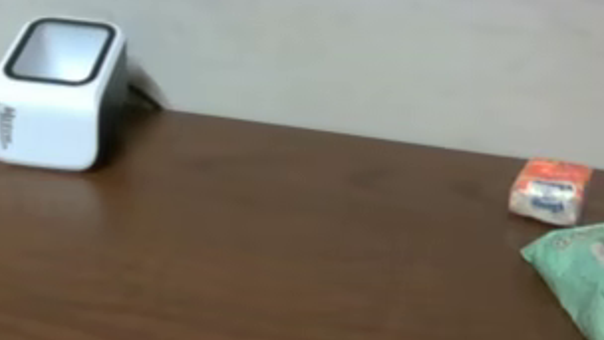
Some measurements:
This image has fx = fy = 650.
Operator: Given 100 cm, is the spot at pixel (211, 66) nearer the camera than that? Answer in JSON.
Robot: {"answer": true}
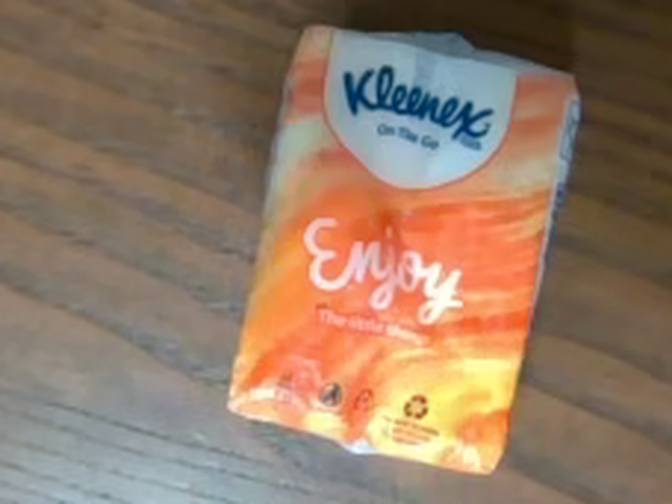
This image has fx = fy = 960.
Operator: Given 40 cm, is the spot at pixel (131, 275) nearer the camera than that? Answer in JSON.
Robot: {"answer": true}
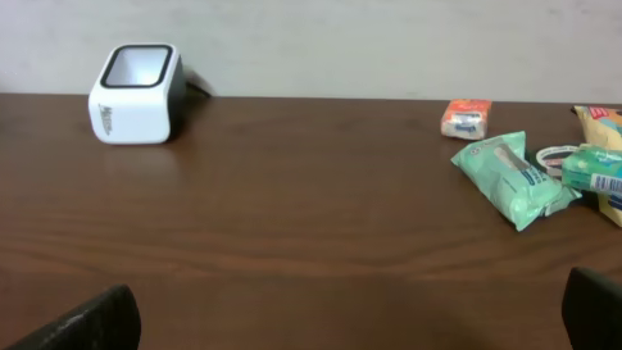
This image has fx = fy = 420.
Operator: Given 50 cm, is the spot at pixel (428, 339) nearer the camera than that? Answer in JSON.
Robot: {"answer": true}
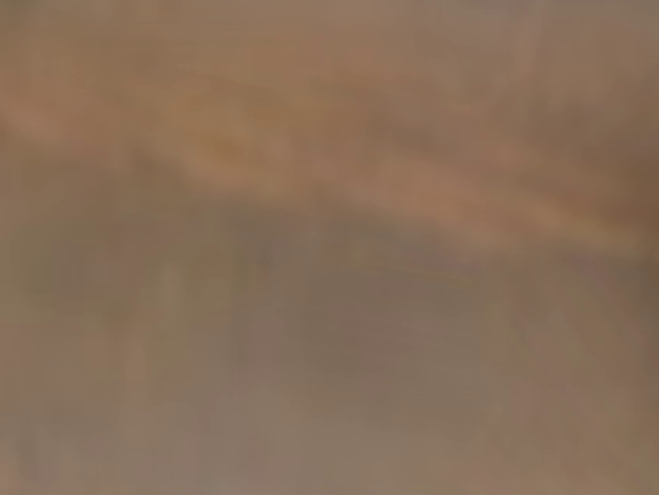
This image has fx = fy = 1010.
Operator: Given 20 cm, is the spot at pixel (307, 159) nearer the camera than that? Answer in JSON.
Robot: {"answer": false}
